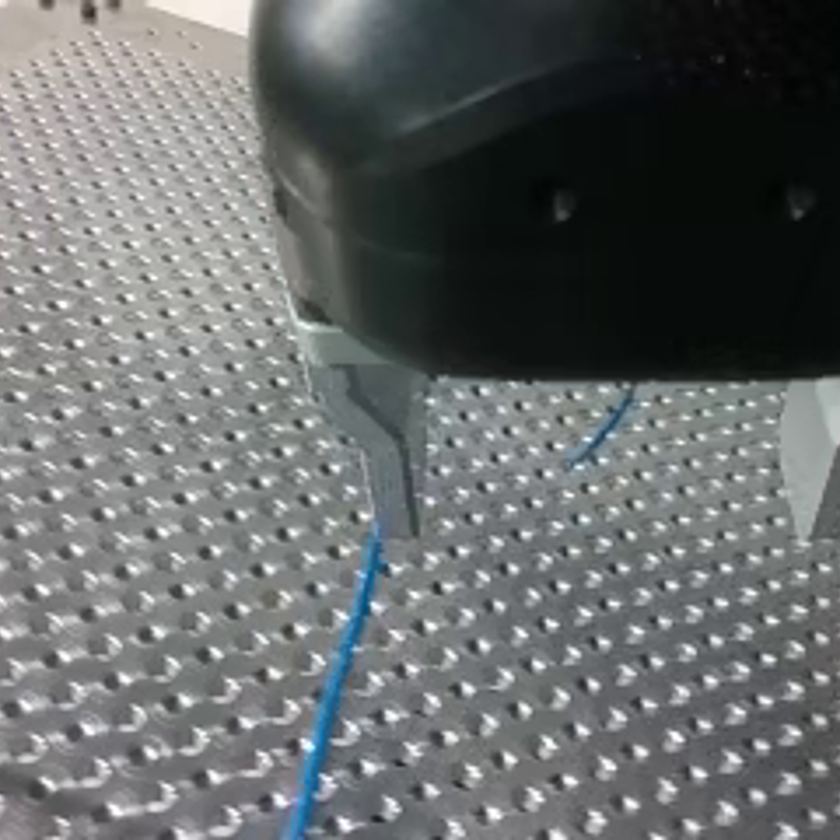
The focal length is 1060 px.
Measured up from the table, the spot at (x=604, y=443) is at 0.0 cm.
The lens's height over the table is 29.1 cm.
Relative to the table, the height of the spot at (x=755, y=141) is 26.3 cm.
